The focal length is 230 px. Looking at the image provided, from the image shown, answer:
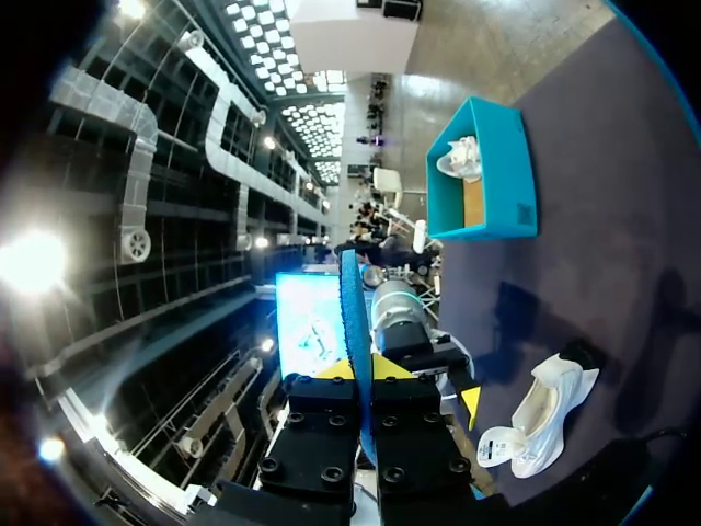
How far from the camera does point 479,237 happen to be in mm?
559

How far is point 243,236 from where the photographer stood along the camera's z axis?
5730 millimetres

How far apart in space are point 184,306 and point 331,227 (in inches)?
197.45

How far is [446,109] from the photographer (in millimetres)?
2465

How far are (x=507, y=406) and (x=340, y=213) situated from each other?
7136mm

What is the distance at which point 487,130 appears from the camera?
35.7 centimetres

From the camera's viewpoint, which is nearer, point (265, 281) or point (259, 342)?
point (259, 342)

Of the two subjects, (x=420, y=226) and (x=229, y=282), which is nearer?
(x=420, y=226)

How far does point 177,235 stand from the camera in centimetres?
361.7

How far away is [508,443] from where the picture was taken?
0.253 m

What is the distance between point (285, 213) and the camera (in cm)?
743.3

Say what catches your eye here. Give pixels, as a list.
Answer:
- shoe (542, 421)
- insole (354, 329)

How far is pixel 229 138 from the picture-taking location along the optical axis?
4.529m

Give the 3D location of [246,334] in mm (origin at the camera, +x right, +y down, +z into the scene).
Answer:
(-3454, 1898, 5878)

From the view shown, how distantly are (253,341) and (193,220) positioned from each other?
12.888 ft

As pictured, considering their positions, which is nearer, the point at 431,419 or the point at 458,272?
the point at 431,419

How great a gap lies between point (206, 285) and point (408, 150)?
5.738 meters

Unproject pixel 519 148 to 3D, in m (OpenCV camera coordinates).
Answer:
(0.329, -0.259, 0.362)
